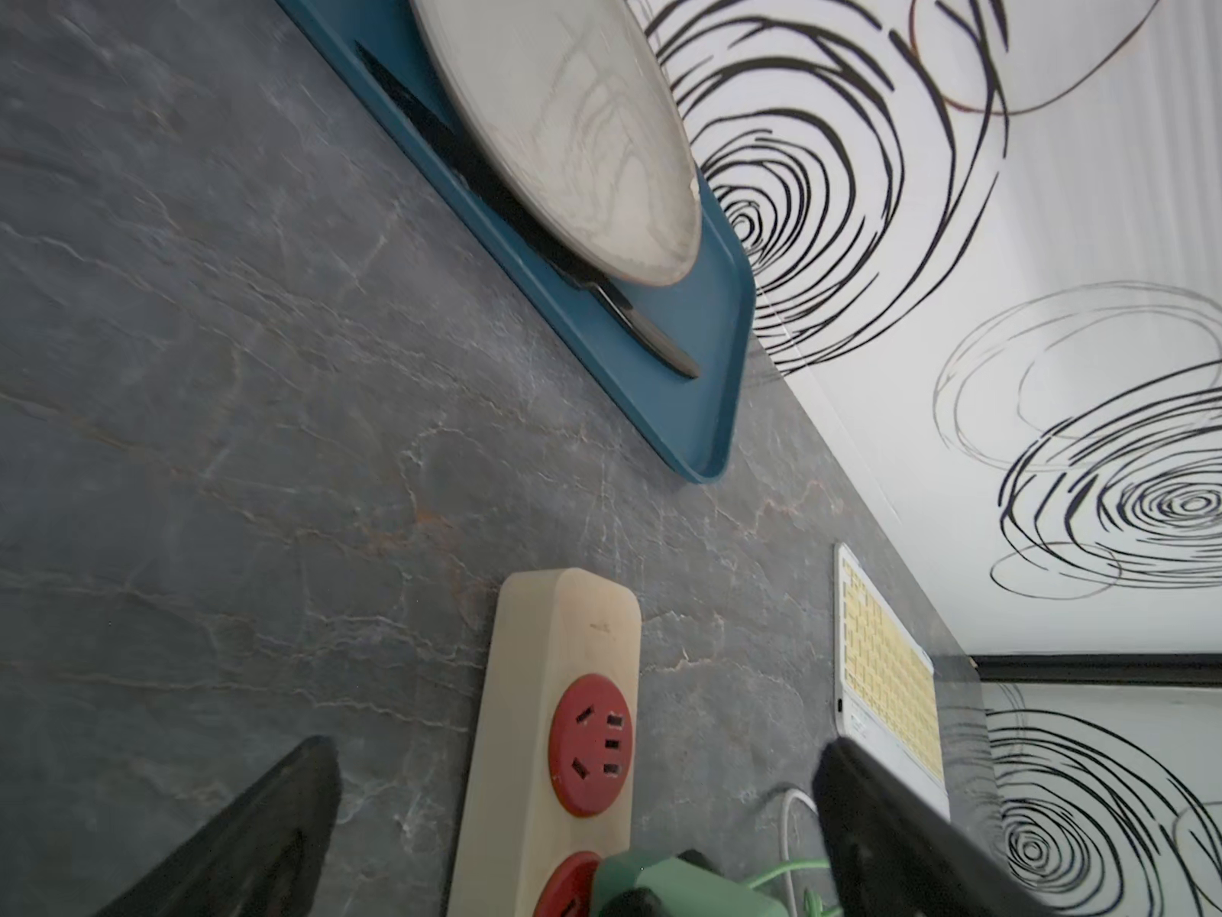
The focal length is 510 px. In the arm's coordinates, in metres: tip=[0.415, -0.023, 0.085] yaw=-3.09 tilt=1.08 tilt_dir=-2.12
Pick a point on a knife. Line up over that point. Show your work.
Knife: pixel (455, 147)
Where the gripper would land: (382, 723)
Error right in the image ~ 0.000 m
Error up in the image ~ 0.199 m
Image right, in the arm's axes = (cos(yaw), sin(yaw)) = (cos(-3.09), sin(-3.09)) = (-0.999, -0.052)
Image up, in the arm's axes = (-sin(yaw), cos(yaw)) = (0.052, -0.999)
Move = error right * image right + error up * image up = 0.000 * (-0.999, -0.052) + 0.199 * (0.052, -0.999) = (0.010, -0.199) m
Goal = tip + move = (0.415, -0.023) + (0.010, -0.199) = (0.425, -0.222) m
Length of the move = sqrt(0.010**2 + (-0.199)**2) = 0.199 m
Lined up before the move (within 0.02 m)? 0.199 >= 0.02, so no
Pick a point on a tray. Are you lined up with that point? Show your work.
Tray: pixel (684, 412)
Where the gripper would land: (382, 723)
Error right in the image ~ 0.163 m
Error up in the image ~ 0.144 m
Image right, in the arm's axes = (cos(yaw), sin(yaw)) = (cos(-3.09), sin(-3.09)) = (-0.999, -0.052)
Image up, in the arm's axes = (-sin(yaw), cos(yaw)) = (0.052, -0.999)
Move = error right * image right + error up * image up = 0.163 * (-0.999, -0.052) + 0.144 * (0.052, -0.999) = (-0.155, -0.152) m
Goal = tip + move = (0.415, -0.023) + (-0.155, -0.152) = (0.260, -0.175) m
Length of the move = sqrt((-0.155)**2 + (-0.152)**2) = 0.217 m
Lined up (within 0.02 m)? 0.217 >= 0.02, so no
